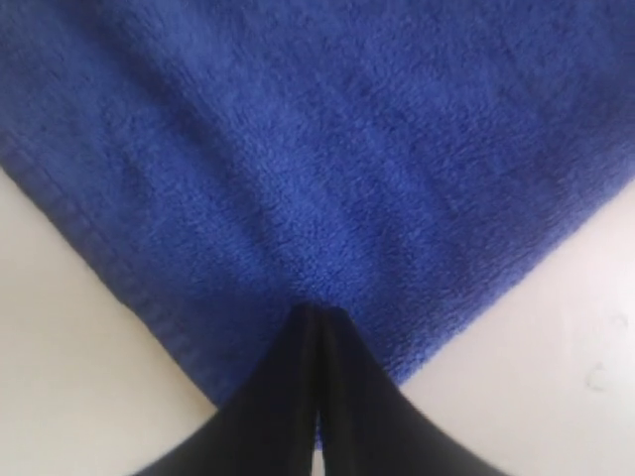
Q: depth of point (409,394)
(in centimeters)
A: 12.8 cm
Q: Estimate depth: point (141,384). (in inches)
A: 4.8 in
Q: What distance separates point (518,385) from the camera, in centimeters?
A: 13.1 cm
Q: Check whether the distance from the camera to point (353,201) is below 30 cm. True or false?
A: true
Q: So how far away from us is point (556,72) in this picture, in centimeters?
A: 12.8 cm
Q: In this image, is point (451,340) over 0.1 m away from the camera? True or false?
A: true
